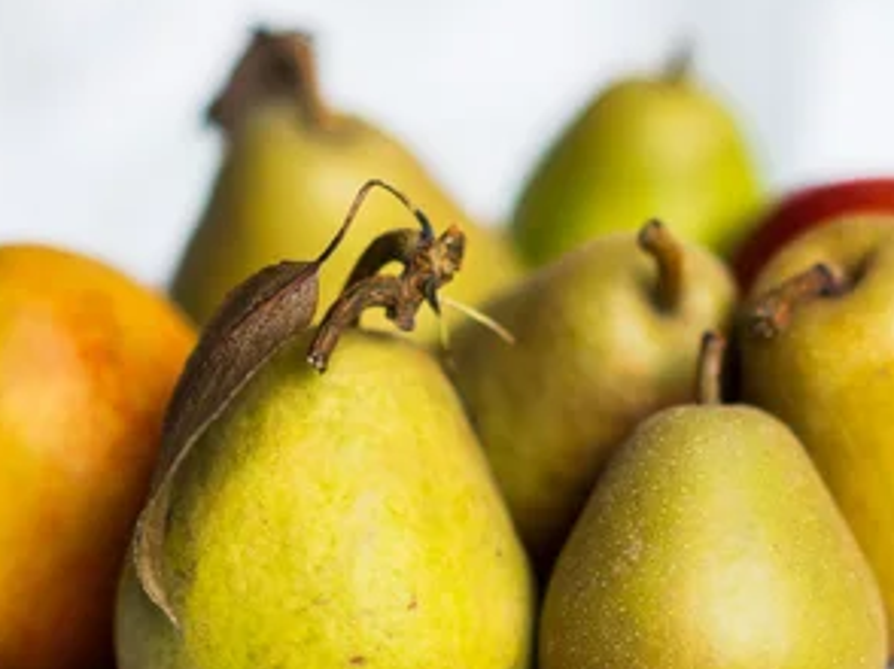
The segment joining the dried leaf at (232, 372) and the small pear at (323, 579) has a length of 3 cm.
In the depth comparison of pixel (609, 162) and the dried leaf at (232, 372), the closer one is the dried leaf at (232, 372).
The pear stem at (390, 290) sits 46 cm from the camera.
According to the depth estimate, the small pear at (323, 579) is 46 cm from the camera.
